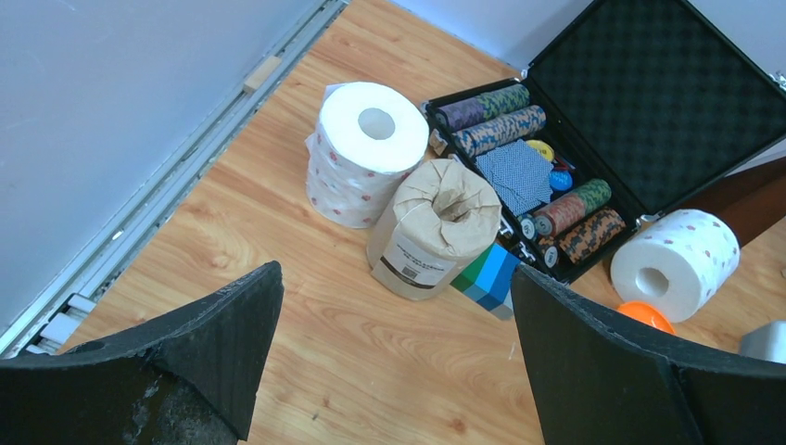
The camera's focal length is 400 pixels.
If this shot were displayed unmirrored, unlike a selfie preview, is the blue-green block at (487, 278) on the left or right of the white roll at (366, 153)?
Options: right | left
right
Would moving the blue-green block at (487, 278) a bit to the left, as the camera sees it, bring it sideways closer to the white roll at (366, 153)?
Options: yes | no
yes
